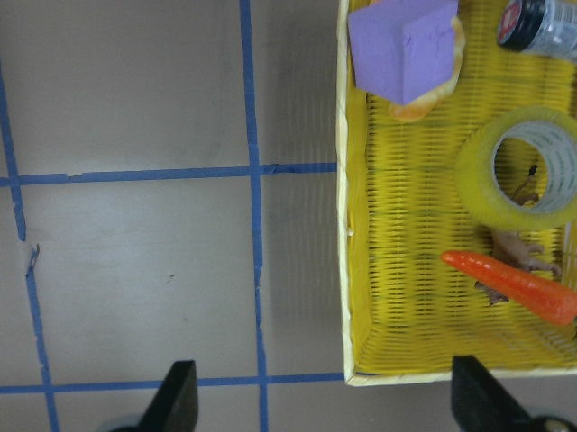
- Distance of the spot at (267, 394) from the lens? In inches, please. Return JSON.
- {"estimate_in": 18.7}
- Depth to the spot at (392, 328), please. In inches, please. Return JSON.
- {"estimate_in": 17.2}
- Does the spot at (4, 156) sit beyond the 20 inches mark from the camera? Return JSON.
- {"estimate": false}
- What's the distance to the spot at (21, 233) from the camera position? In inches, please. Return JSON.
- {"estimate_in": 16.9}
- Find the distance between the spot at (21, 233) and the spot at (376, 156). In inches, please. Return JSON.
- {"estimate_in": 14.5}
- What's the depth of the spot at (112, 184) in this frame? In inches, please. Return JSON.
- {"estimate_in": 16.4}
